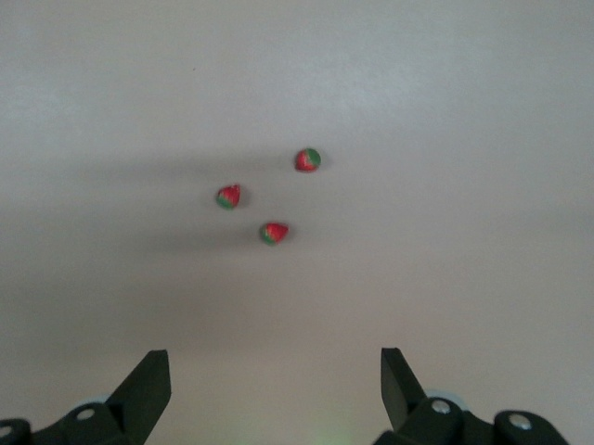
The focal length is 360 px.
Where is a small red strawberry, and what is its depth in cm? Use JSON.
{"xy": [273, 232], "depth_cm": 51.7}
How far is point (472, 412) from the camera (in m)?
0.620
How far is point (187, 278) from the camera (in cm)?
55.6
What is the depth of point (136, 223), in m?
0.534
